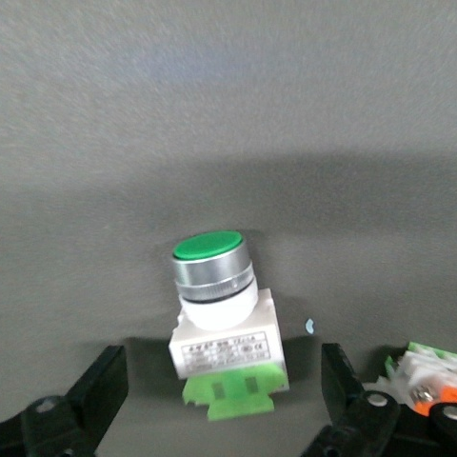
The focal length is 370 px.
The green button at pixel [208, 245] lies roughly 0.069 metres from the fingertips.
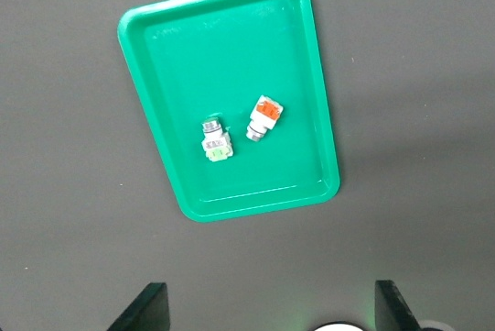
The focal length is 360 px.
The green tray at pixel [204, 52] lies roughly 0.434 metres from the fingertips.
